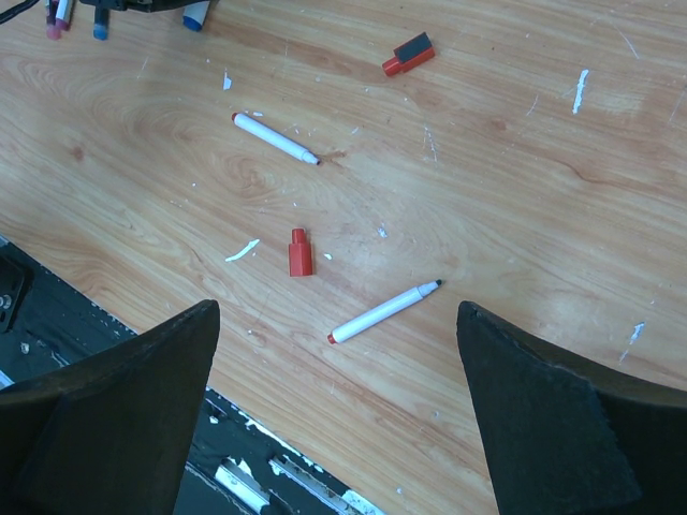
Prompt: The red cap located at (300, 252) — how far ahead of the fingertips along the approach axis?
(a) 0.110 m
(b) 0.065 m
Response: (a) 0.110 m

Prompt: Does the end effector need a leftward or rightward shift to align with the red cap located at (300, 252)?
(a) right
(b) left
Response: (b) left

